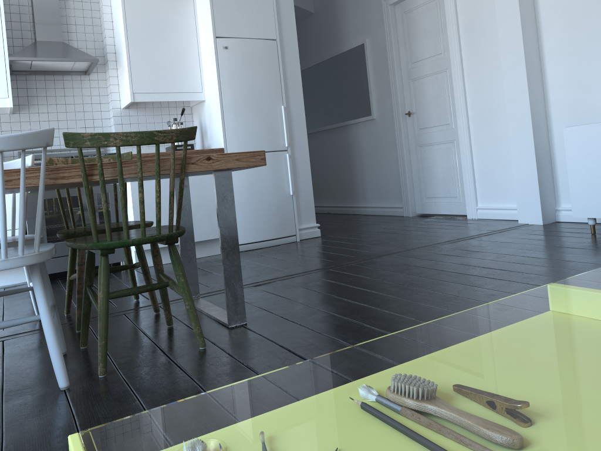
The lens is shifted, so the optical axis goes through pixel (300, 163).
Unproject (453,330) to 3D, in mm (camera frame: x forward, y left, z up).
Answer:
(7030, -2080, -2263)

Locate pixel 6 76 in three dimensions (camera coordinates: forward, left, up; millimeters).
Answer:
(3985, 2265, 672)

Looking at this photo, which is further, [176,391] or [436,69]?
[436,69]

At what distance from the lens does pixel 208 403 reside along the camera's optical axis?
295 inches

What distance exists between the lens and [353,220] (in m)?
5.91

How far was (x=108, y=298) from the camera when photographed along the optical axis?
1.80m

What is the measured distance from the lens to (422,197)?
18.4 ft

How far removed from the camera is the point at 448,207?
17.4ft

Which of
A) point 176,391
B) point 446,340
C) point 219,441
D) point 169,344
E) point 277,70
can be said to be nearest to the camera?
point 176,391

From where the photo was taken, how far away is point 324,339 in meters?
1.88

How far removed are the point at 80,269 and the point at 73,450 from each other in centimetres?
212

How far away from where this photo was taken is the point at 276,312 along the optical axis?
231 centimetres

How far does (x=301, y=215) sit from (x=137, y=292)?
2.79 metres

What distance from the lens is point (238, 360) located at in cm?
176

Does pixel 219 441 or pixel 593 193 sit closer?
pixel 593 193

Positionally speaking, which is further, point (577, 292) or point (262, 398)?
point (262, 398)

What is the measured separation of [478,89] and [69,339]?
13.0ft

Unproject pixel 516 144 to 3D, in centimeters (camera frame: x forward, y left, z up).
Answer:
(425, -178, 16)

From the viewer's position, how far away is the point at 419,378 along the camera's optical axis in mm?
8407

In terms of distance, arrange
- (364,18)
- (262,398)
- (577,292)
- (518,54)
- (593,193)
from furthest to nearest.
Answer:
1. (262,398)
2. (577,292)
3. (364,18)
4. (518,54)
5. (593,193)

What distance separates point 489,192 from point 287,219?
1.89 meters

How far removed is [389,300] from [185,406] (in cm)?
618

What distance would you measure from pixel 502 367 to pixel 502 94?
5324mm
